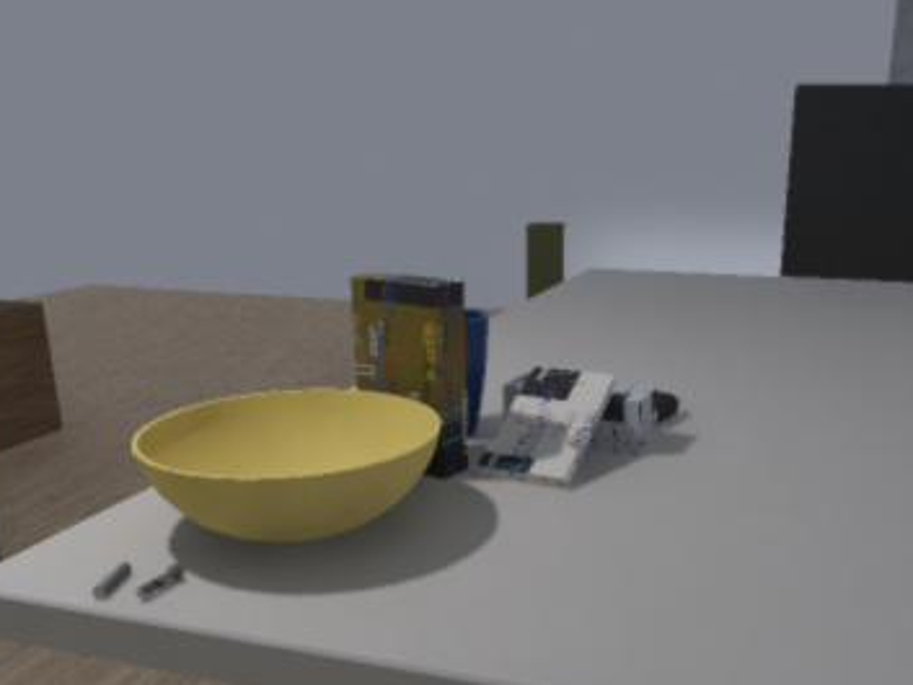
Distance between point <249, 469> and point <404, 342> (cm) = 14
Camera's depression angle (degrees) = 12
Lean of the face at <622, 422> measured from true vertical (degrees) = 0
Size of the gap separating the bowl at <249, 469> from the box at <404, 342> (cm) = 1
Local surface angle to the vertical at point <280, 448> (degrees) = 41
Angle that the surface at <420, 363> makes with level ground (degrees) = 90
